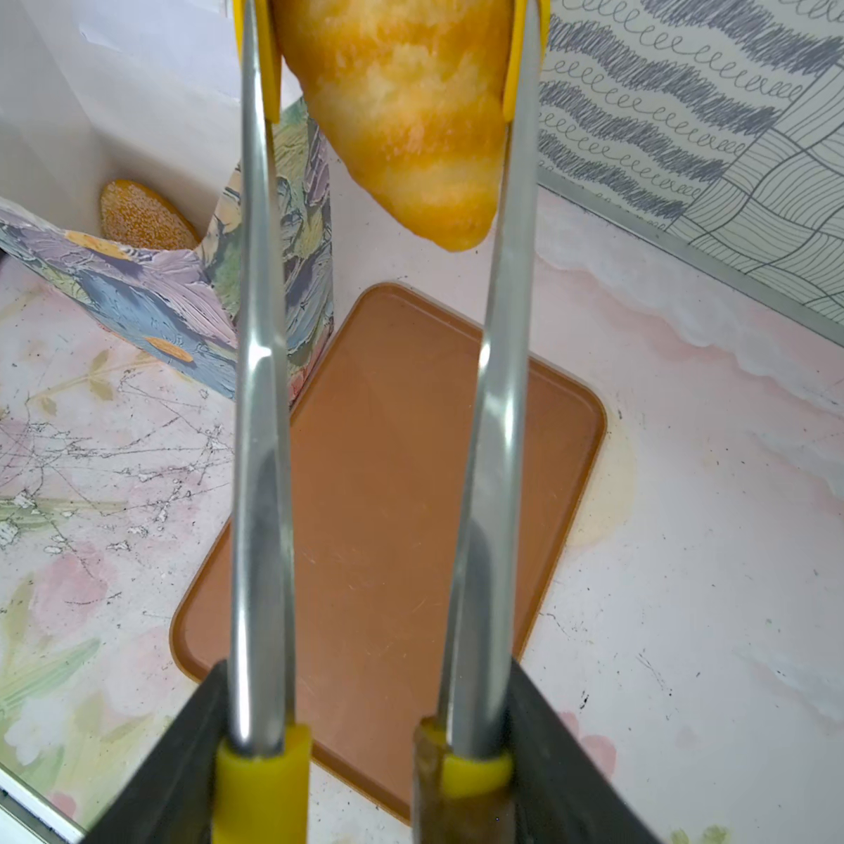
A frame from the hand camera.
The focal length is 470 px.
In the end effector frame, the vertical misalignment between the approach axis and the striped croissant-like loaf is 10 centimetres up.
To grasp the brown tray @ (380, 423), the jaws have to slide right.
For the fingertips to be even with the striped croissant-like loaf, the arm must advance 5 centimetres.
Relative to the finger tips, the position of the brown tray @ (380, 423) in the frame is higher.
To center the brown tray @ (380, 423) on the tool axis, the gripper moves 2 centimetres right and 12 centimetres down.
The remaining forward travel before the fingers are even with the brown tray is 34 centimetres.
